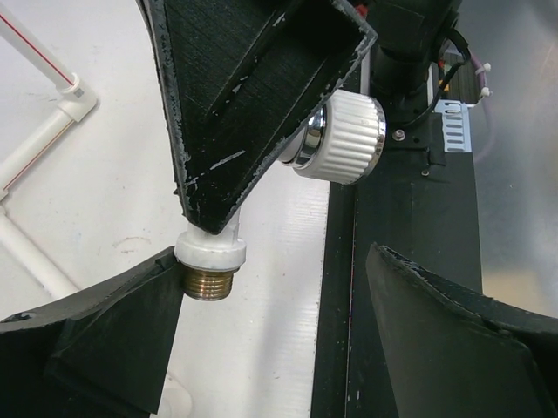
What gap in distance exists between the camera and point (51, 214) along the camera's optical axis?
433 mm

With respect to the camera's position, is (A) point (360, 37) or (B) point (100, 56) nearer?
(A) point (360, 37)

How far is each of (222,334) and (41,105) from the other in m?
0.425

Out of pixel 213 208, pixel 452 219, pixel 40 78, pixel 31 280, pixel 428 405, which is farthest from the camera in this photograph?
pixel 40 78

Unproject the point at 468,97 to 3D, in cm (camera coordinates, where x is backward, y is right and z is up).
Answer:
(-42.0, 23.3, 14.5)

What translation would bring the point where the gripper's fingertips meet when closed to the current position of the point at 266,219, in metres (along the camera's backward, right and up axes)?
(-0.250, -0.015, 0.012)

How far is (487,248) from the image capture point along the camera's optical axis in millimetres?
358

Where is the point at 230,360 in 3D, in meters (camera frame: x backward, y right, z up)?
(-0.353, -0.052, -0.152)

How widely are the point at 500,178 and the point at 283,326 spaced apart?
291mm

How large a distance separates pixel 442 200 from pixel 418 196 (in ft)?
0.086

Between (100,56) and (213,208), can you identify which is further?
(100,56)

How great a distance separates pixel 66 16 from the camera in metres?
0.549

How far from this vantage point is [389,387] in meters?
0.325

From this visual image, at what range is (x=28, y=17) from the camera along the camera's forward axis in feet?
1.829

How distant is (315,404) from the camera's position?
0.332 metres

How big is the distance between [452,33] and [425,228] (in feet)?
0.631

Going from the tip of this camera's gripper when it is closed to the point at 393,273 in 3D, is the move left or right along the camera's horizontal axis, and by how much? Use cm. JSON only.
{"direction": "right", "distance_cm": 4.0}

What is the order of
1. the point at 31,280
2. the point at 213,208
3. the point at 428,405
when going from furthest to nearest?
1. the point at 31,280
2. the point at 213,208
3. the point at 428,405

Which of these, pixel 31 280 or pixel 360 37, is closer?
pixel 360 37

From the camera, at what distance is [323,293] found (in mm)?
366

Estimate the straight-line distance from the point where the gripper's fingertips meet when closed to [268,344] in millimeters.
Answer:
237

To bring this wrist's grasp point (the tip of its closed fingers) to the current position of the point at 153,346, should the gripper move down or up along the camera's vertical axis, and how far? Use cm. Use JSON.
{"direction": "down", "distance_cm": 2.6}

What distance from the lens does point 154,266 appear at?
115 mm

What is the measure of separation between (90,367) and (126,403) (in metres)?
0.025

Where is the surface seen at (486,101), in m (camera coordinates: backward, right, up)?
(-0.415, 0.252, 0.139)

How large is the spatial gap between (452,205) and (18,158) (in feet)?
1.778

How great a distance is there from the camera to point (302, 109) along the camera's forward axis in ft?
0.348
